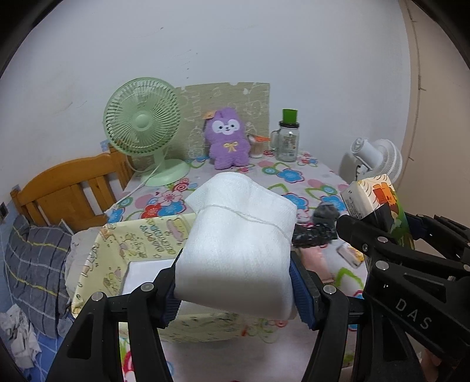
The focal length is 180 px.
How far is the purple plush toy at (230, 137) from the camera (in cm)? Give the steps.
Actual span ≈ 12.3 cm
Edges: (209, 142), (245, 134)
Span in the image = √((245 - 209)² + (142 - 134)²) = 37 px
Distance from the camera = focal length × actual span / span in the image = 180 × 12.3 / 37 = 59.8 cm
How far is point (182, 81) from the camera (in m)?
0.509
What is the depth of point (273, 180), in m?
0.522
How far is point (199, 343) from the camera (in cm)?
18.6
